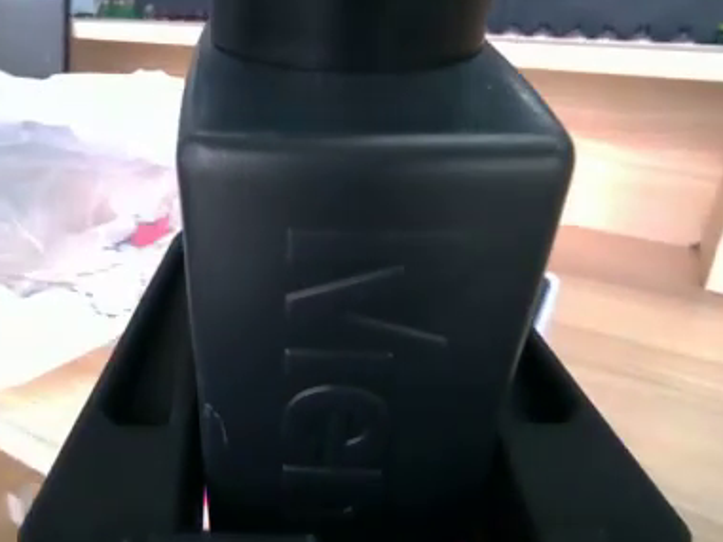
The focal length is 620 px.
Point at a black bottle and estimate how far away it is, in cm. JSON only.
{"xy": [378, 158], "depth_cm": 5.4}
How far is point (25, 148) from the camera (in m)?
0.540
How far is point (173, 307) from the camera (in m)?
0.098
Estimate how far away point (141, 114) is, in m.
0.551
